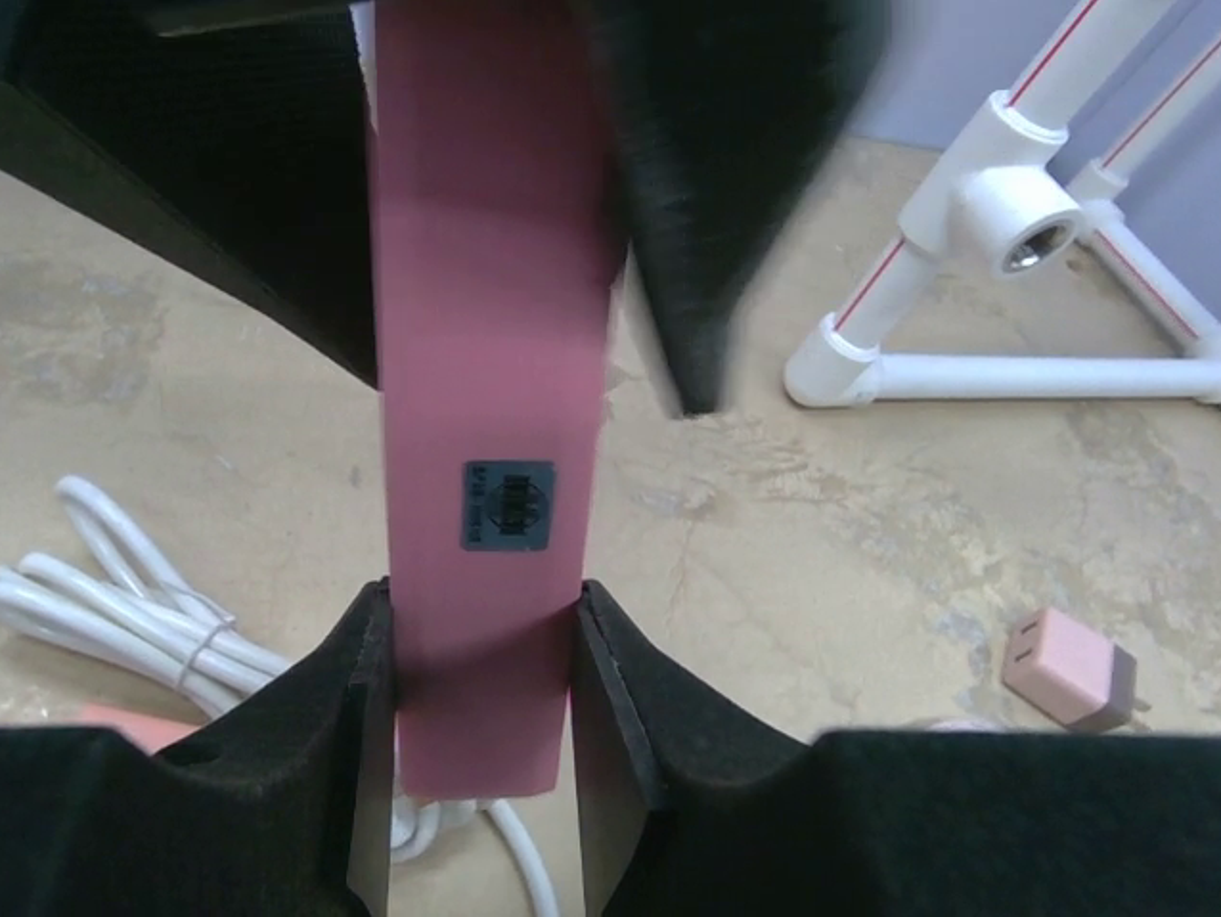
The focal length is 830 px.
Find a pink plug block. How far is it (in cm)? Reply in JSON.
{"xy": [1066, 667], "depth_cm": 36.6}
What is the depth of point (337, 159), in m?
0.127
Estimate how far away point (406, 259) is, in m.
0.090
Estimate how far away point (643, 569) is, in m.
0.367
